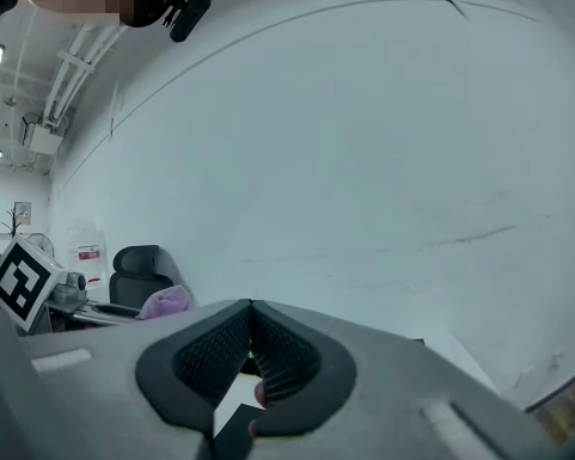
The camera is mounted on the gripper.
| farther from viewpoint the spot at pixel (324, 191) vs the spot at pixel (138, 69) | The spot at pixel (138, 69). |
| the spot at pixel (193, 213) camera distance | 72.3 cm. |
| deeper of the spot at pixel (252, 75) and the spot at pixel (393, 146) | The spot at pixel (252, 75). |
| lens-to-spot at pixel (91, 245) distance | 91.7 cm. |
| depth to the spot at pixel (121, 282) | 74.4 cm. |
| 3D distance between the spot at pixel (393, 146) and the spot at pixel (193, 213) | 80.8 cm. |
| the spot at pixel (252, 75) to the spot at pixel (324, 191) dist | 60.5 cm. |
